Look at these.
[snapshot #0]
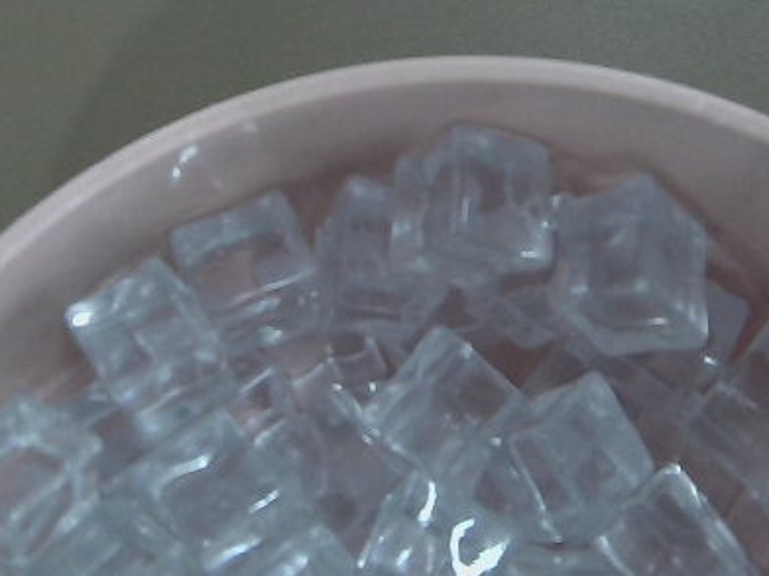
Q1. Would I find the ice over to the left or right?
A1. Right

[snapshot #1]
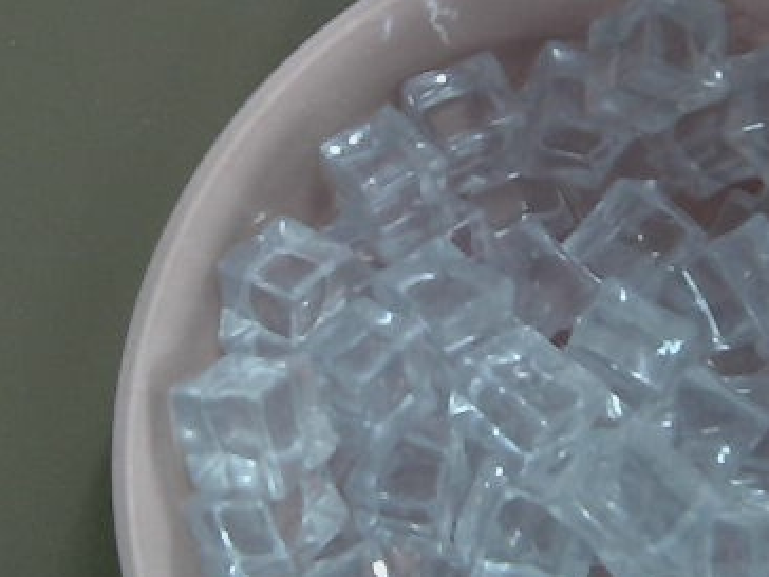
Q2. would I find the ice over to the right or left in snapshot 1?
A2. Left

